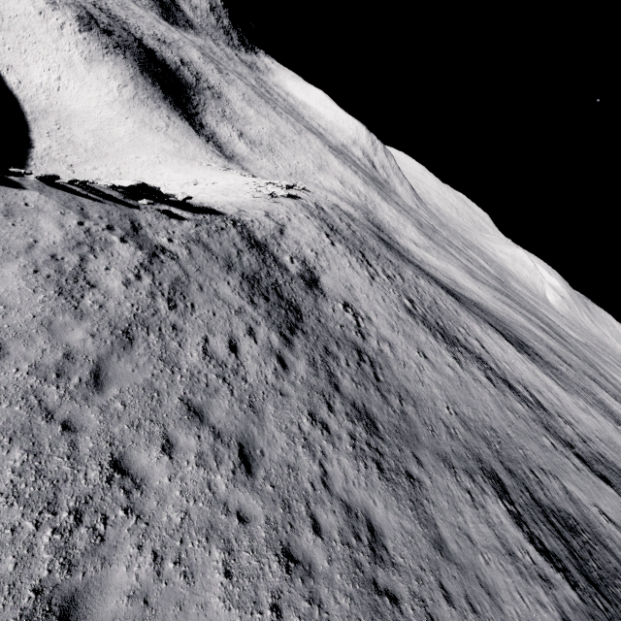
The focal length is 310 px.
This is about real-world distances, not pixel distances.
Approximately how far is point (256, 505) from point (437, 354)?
1772cm

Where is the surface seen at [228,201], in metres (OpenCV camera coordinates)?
(-6.96, -9.27, 26.38)

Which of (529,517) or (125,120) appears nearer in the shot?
(529,517)

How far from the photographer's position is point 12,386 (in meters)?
6.34

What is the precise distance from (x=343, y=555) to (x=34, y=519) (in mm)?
6360

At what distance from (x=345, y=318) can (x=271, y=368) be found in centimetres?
754

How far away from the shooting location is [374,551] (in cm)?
807

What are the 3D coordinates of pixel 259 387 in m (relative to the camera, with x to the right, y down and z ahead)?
(-1.67, 2.53, 10.16)

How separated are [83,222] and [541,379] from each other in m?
42.5

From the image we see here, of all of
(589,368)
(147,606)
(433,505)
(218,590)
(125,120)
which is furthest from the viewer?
(589,368)

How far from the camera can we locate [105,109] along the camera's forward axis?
196ft

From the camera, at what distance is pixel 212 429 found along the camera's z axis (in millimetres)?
8102

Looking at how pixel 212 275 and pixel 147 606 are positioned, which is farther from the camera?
pixel 212 275

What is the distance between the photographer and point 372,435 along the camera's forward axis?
11555 millimetres

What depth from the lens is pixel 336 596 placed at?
6.74 m

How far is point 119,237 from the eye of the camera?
12023 mm

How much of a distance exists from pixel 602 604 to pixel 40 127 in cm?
7990

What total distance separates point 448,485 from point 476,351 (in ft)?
62.7

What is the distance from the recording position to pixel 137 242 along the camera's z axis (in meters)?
12.5

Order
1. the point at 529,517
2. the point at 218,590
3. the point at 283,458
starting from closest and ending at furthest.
1. the point at 218,590
2. the point at 283,458
3. the point at 529,517

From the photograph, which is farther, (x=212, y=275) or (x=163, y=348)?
(x=212, y=275)

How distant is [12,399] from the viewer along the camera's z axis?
618 cm

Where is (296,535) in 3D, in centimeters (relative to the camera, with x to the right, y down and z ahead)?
(-33, 525, 725)
